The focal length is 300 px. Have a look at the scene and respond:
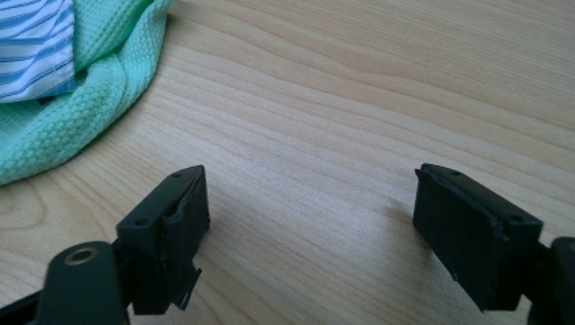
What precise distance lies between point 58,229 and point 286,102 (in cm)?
9.9

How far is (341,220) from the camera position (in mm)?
104

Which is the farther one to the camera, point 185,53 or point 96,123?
point 185,53

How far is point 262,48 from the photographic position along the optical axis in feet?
0.49

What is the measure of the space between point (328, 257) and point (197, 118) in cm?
7.9

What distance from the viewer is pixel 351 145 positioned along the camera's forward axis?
120 millimetres

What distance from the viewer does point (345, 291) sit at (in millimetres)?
92

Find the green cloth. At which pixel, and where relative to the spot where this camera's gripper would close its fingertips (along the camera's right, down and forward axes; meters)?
(73,122), offset (-0.092, -0.022, 0.002)

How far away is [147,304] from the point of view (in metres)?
0.06

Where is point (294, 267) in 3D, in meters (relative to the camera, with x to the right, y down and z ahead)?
(0.003, 0.034, 0.096)

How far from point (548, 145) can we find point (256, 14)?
0.15 metres

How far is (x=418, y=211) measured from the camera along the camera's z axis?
0.10 m

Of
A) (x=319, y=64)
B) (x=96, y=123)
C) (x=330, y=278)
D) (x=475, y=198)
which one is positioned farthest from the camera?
(x=319, y=64)

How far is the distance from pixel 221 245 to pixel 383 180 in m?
0.06

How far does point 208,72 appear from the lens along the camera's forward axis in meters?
0.14

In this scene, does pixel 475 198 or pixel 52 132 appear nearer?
pixel 475 198

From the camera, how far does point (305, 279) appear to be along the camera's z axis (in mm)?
94

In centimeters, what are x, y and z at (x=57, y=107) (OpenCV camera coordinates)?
(-9.3, -2.2, 11.8)
